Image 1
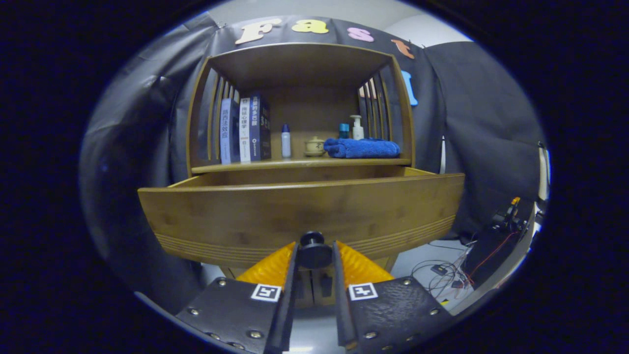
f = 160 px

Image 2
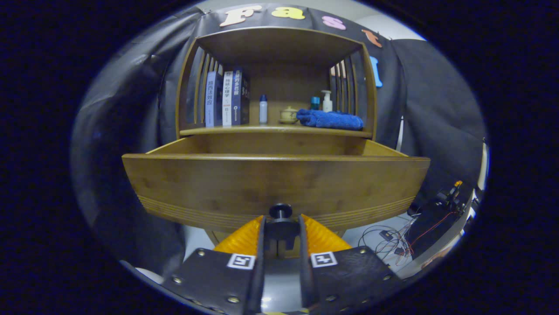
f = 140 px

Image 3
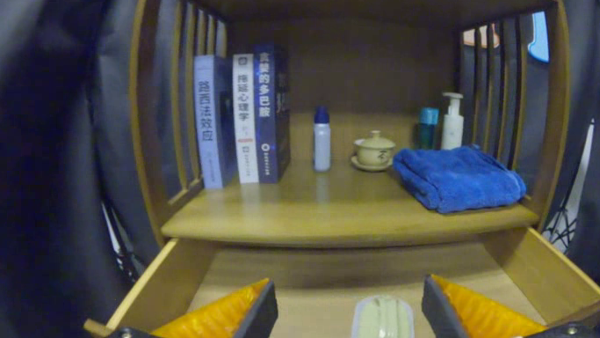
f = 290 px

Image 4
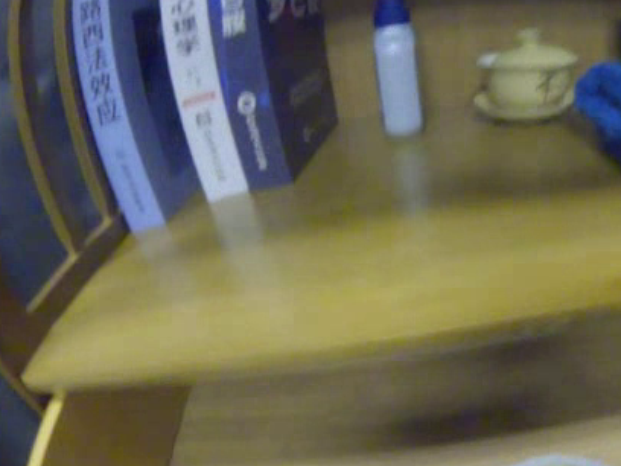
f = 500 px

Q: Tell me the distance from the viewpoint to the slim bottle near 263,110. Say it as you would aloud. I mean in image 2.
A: Fifty-two centimetres
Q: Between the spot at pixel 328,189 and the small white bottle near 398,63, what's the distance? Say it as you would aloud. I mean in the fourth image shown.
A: Thirteen centimetres
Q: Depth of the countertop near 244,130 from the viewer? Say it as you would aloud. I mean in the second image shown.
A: Thirty-one centimetres
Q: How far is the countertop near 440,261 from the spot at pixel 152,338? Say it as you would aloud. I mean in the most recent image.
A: Fourteen centimetres
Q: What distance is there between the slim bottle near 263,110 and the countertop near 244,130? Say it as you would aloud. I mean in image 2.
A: Twenty-six centimetres
